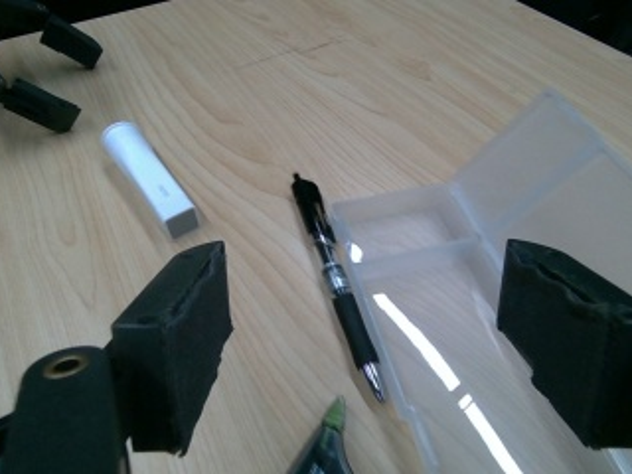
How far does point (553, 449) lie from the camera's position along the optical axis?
0.592ft

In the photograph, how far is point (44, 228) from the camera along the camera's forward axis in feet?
0.84

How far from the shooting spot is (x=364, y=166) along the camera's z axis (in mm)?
288

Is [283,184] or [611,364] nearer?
[611,364]

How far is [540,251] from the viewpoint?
0.09 meters

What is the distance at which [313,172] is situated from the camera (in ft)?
0.93

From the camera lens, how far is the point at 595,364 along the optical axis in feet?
0.23

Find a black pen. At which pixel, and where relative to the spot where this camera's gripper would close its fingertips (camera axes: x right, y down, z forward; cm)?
(338, 277), offset (0.0, 1.5, 11.1)

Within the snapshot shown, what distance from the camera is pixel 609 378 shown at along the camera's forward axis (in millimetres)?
68

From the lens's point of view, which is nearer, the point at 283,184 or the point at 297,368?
the point at 297,368

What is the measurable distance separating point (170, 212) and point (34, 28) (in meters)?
0.21

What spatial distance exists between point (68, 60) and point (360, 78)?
25.1 cm

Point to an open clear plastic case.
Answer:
(544, 198)

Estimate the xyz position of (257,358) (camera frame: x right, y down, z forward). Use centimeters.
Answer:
(-2.8, 5.8, 20.6)

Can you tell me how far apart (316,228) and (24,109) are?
21.0 cm

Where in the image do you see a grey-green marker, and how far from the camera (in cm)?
(324, 445), 17.0 cm

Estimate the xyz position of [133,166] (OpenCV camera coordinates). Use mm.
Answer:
(-108, -41, 256)

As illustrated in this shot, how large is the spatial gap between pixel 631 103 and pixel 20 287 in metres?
0.44

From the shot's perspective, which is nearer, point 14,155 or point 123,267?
point 123,267

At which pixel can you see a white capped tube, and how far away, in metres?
[147, 178], 0.250 metres

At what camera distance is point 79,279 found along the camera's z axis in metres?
0.23
